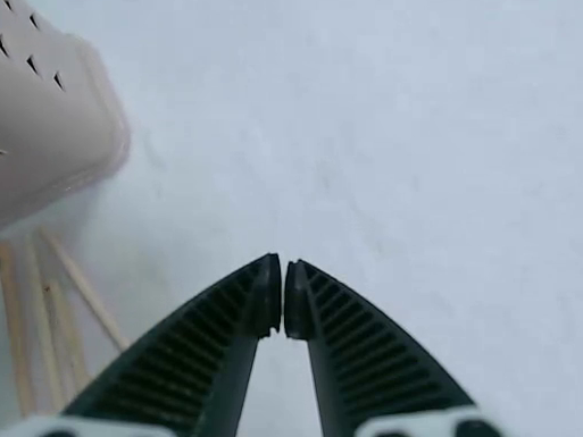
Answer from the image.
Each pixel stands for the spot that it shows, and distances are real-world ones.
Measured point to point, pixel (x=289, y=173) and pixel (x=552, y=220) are 0.114 metres apart.
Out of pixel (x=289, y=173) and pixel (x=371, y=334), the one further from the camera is pixel (x=289, y=173).
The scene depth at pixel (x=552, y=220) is 0.212 metres.
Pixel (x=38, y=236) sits 0.239 metres from the camera.
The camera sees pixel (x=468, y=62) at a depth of 0.222 metres.
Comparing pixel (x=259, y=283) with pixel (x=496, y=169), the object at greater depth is pixel (x=496, y=169).
